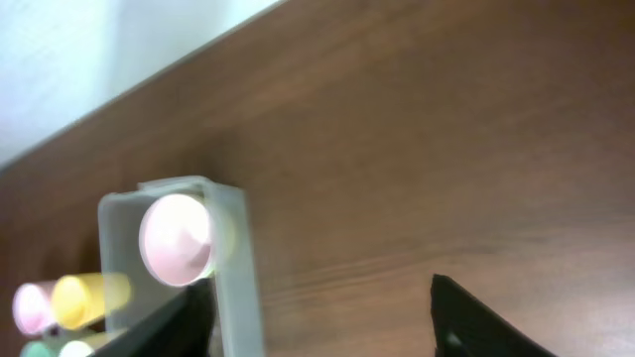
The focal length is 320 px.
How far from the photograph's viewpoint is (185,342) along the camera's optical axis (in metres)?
0.08

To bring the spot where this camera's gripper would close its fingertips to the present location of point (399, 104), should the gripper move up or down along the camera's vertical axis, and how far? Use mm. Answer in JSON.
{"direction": "up", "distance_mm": 127}

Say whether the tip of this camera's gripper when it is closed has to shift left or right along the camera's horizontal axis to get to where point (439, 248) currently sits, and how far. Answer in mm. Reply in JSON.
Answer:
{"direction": "right", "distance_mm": 148}

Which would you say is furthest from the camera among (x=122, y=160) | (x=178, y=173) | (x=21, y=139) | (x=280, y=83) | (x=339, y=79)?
(x=21, y=139)

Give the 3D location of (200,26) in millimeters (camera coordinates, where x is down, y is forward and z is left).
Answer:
(-227, 481, 171)

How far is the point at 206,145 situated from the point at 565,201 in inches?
18.69

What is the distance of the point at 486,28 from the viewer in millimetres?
381

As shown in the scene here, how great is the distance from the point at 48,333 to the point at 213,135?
46.3 centimetres

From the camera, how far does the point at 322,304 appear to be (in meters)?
0.42

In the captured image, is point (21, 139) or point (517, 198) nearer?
point (517, 198)

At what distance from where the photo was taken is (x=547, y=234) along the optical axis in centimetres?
34.4

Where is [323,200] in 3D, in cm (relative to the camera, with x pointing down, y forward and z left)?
(3.2, 43.4, -1.3)

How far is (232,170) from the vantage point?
1.600 ft

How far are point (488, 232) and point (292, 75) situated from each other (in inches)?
12.88

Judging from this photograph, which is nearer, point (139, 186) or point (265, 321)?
point (265, 321)

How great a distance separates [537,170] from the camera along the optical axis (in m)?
0.35

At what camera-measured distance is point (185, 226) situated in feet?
1.41

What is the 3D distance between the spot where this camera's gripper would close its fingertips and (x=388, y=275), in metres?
0.33

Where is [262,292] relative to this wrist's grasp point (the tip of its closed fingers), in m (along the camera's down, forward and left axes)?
(0.128, 0.361, 0.074)

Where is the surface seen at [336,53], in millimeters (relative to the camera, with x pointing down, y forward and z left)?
(-172, 444, -31)

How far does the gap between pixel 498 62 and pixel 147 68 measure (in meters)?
0.52

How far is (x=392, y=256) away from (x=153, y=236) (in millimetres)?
320

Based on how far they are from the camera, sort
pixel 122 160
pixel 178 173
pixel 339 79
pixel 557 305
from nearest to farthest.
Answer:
pixel 557 305 < pixel 339 79 < pixel 178 173 < pixel 122 160

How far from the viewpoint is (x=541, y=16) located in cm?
36.2

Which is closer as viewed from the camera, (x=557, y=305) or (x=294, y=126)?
(x=557, y=305)

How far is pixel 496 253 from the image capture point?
0.36 meters

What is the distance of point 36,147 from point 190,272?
0.50 meters
